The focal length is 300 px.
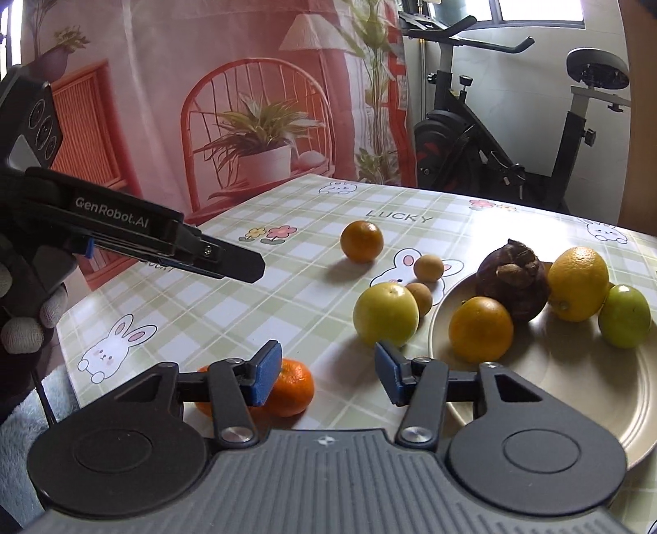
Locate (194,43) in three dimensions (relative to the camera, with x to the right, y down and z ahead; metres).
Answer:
(-0.300, -0.522, 0.513)

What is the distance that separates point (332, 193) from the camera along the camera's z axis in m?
0.530

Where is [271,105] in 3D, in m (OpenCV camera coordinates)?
(-0.133, -0.410, 0.678)

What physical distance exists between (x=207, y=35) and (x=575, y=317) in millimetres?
821

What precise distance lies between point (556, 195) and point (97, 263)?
4.251ft

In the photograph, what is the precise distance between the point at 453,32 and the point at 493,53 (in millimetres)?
502

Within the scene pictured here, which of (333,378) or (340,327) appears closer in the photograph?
(333,378)

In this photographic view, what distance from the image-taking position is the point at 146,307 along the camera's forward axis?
306 mm

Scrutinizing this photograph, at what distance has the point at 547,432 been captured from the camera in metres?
0.045

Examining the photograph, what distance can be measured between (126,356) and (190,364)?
8.2cm

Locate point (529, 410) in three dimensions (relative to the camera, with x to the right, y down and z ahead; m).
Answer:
(0.048, 0.033, 0.055)

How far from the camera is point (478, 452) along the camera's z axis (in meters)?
0.045

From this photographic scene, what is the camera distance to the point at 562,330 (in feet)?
0.585

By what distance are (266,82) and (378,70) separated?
0.468 meters

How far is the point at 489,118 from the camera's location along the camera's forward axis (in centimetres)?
113.0

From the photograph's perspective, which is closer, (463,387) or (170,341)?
(463,387)

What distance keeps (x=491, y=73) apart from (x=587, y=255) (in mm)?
1318

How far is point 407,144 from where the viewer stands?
1141mm

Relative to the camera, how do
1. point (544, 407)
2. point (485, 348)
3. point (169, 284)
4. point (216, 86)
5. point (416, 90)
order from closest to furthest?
1. point (544, 407)
2. point (485, 348)
3. point (169, 284)
4. point (216, 86)
5. point (416, 90)

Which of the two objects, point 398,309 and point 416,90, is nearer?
point 398,309

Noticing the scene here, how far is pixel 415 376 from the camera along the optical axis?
9.7cm

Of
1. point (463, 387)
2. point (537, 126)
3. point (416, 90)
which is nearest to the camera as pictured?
point (463, 387)

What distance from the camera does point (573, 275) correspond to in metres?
0.164
